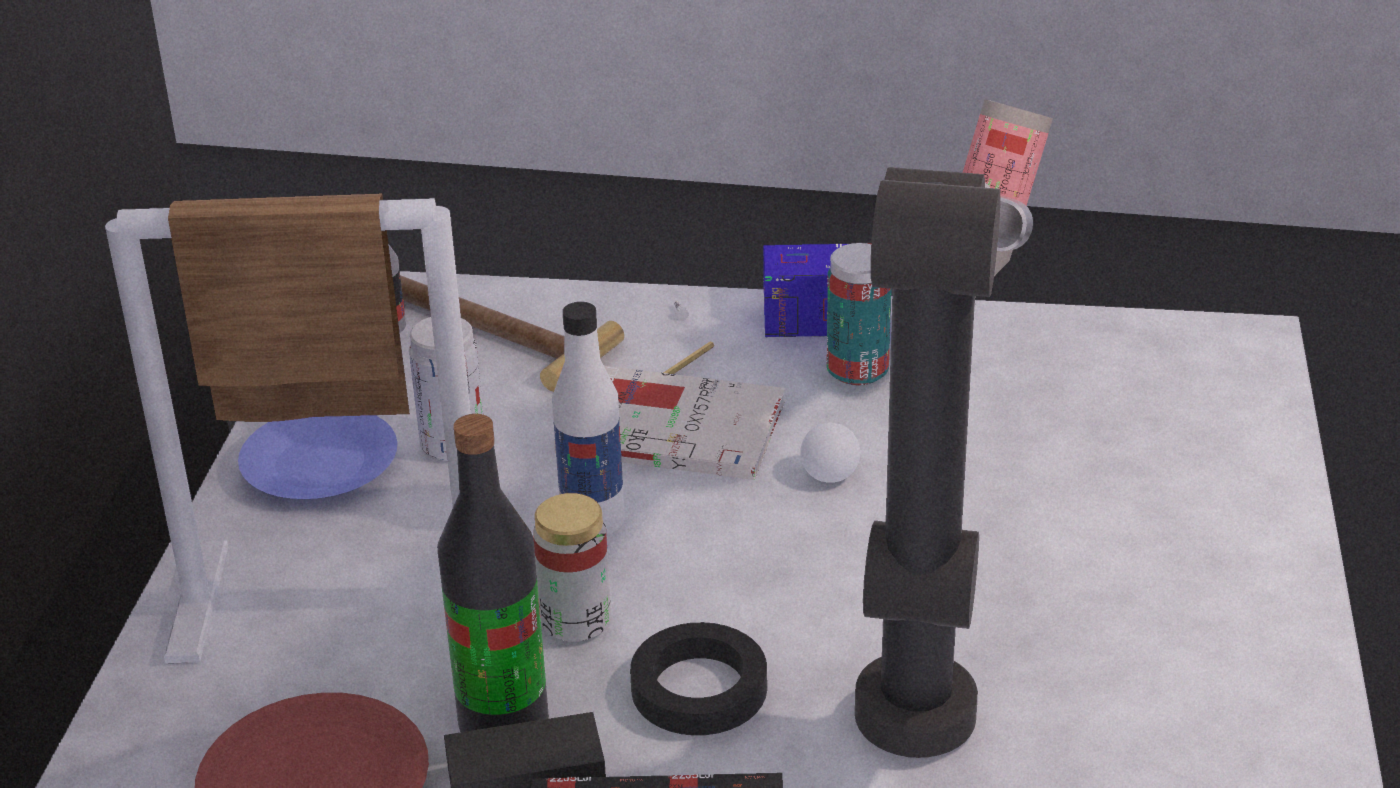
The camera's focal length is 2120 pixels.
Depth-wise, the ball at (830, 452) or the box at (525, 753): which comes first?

Looks like the box.

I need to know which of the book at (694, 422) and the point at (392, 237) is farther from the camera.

the point at (392, 237)

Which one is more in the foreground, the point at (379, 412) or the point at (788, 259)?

It's the point at (379, 412).

